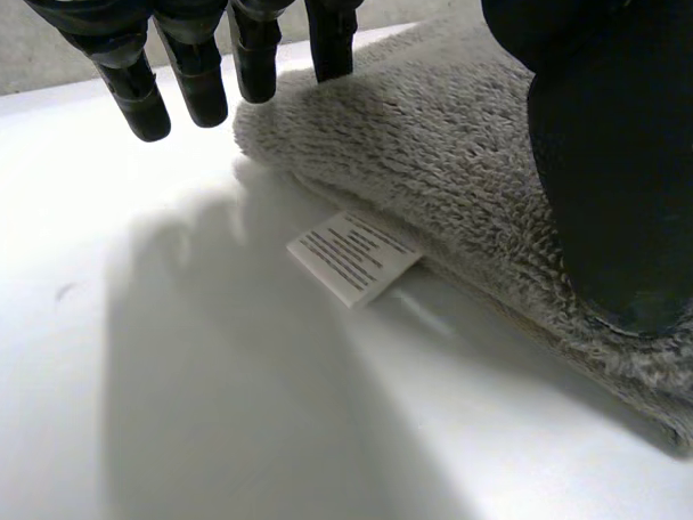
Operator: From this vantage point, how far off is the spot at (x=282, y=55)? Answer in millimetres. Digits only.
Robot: 599
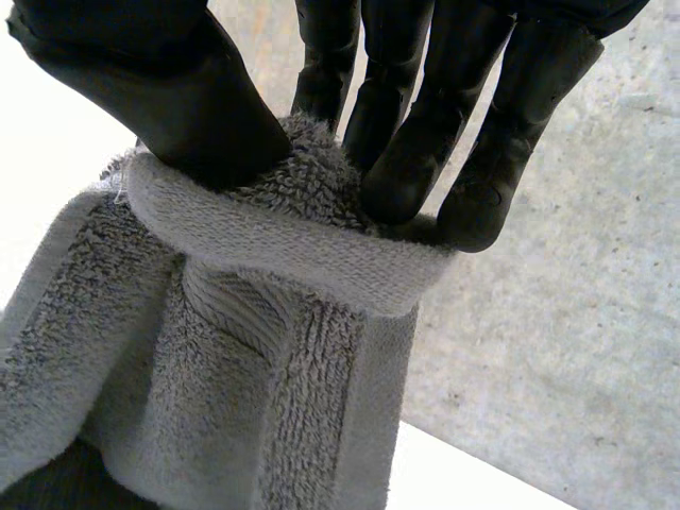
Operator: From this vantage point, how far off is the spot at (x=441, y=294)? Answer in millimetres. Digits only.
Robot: 672
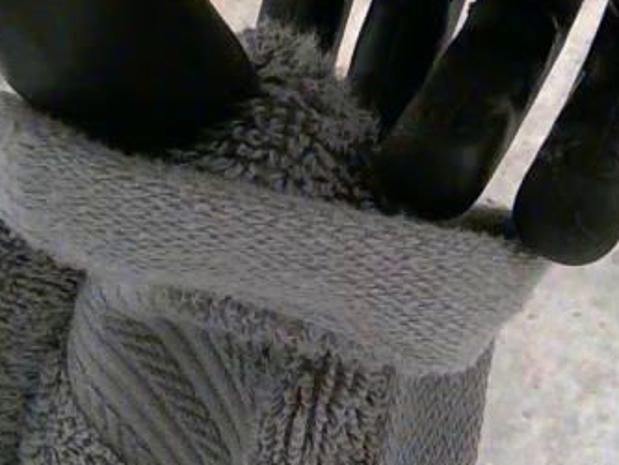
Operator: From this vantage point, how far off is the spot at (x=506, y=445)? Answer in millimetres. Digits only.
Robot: 666
